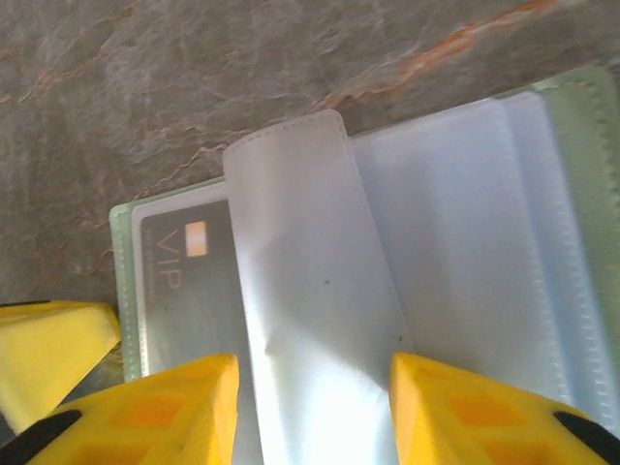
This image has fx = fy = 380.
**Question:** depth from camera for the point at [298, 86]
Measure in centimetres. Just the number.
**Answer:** 11.9

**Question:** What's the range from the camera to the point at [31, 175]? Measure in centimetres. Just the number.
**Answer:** 19.6

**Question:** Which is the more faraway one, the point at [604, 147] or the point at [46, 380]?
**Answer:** point at [46, 380]

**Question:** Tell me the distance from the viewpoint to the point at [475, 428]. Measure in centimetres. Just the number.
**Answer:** 6.0

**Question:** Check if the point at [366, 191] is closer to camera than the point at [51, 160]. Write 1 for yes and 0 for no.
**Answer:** 1

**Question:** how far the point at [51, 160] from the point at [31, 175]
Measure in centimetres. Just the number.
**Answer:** 2.0

